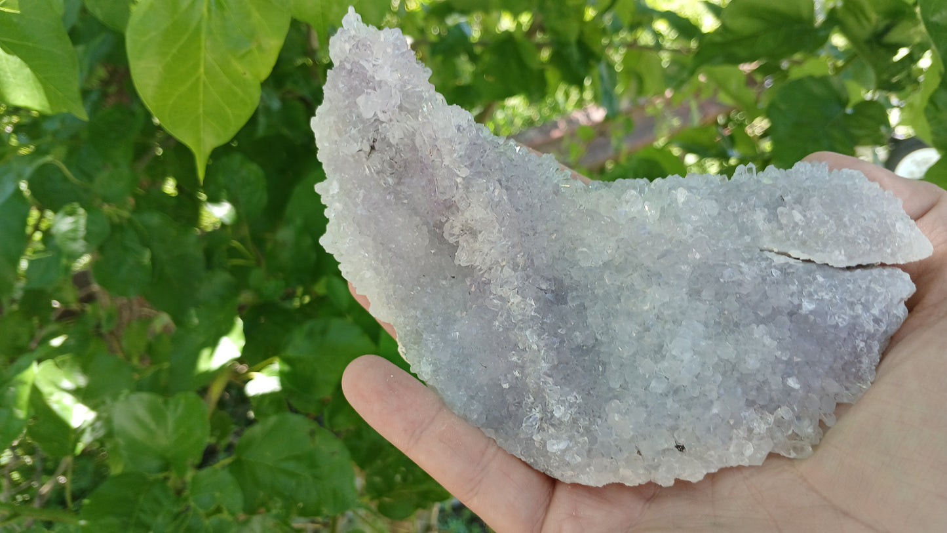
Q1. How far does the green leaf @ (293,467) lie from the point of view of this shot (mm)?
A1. Approximately 363 mm.

